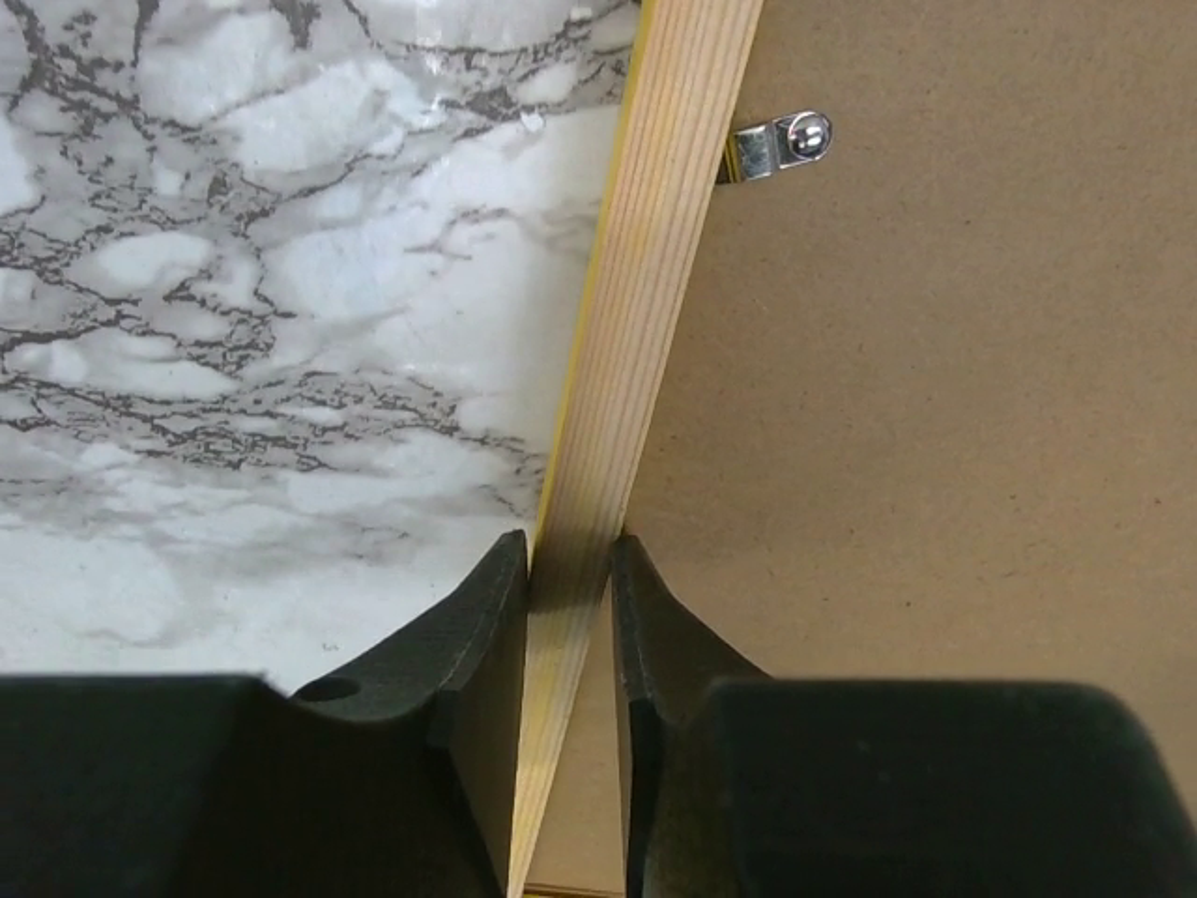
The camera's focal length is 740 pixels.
The estimated length of the small metal clip is 0.7 inches.
